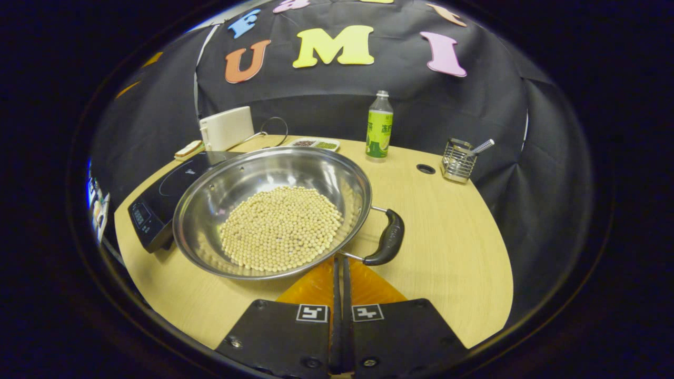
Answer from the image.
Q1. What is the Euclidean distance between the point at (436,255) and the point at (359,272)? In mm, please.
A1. 149mm.

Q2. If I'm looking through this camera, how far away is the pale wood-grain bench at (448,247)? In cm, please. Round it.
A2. 20cm.

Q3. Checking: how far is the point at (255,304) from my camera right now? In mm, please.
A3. 64mm.

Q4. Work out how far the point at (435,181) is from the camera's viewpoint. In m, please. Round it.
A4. 0.36m.

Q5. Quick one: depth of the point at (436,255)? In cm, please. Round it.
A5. 20cm.

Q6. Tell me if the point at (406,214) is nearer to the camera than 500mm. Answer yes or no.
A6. Yes.

